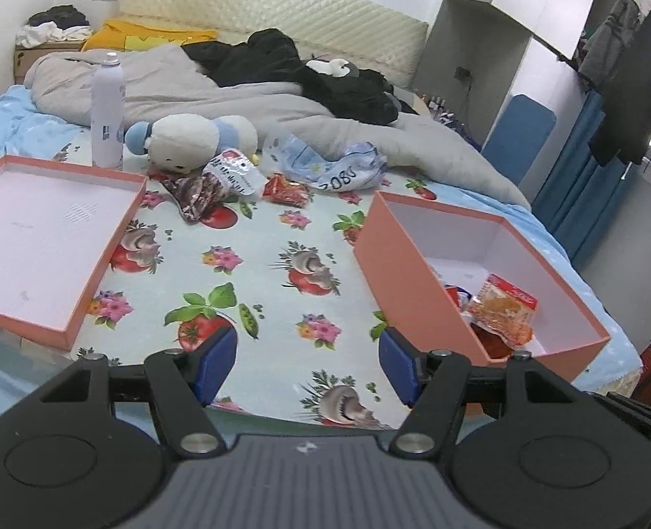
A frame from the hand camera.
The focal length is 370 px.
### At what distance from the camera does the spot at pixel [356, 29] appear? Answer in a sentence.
Looking through the camera, the spot at pixel [356, 29] is about 1.79 m away.

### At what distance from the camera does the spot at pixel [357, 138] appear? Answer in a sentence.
Looking through the camera, the spot at pixel [357, 138] is about 0.91 m away.

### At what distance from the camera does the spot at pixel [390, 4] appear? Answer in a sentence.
Looking through the camera, the spot at pixel [390, 4] is about 1.77 m away.

